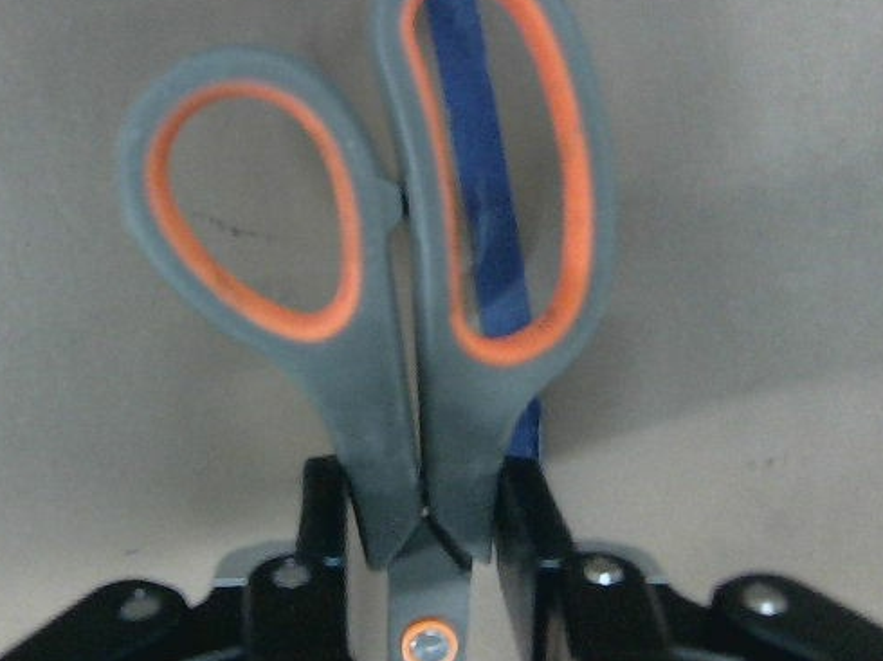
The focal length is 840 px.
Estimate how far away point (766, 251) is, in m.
0.15
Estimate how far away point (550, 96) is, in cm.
14.1
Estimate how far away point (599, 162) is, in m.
0.14
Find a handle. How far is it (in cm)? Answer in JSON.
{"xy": [478, 380], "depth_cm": 14.3}
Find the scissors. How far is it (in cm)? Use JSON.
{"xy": [420, 494], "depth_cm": 14.9}
